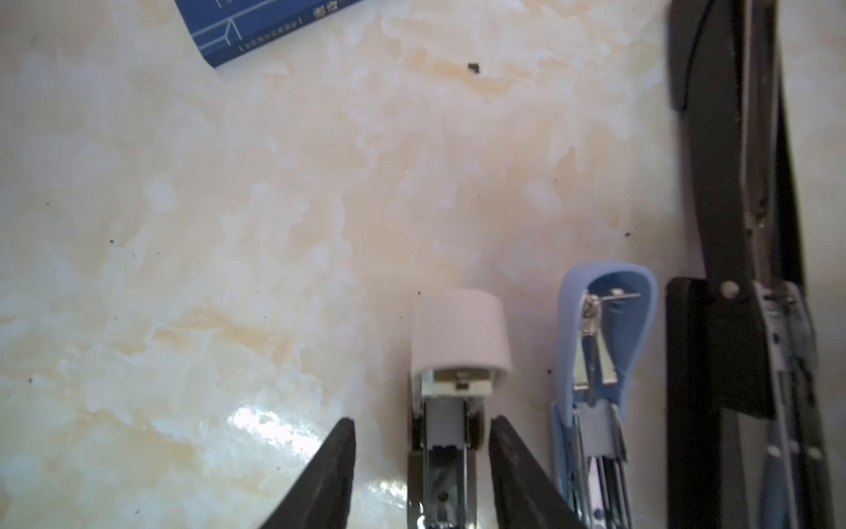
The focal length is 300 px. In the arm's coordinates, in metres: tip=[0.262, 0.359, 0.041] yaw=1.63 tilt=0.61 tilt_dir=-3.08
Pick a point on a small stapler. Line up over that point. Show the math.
Small stapler: at (457, 334)
Going straight down, the gripper lands at: (417, 421)
Gap right in the picture ≈ 0.009 m
Gap up in the picture ≈ 0.032 m
Picture right, in the arm's axes = (cos(yaw), sin(yaw)) = (cos(1.63), sin(1.63)) = (-0.059, 0.998)
Picture up, in the arm's axes = (-sin(yaw), cos(yaw)) = (-0.998, -0.059)
Move = gap right × picture right + gap up × picture up = 0.009 × (-0.059, 0.998) + 0.032 × (-0.998, -0.059) = (-0.032, 0.007) m
Target = tip + move = (0.262, 0.359) + (-0.032, 0.007) = (0.230, 0.366) m
Length of the move = √((-0.032)² + 0.007²) = 0.033 m
Lined up before moving (within 0.02 m)? 0.033 ≥ 0.02, so no
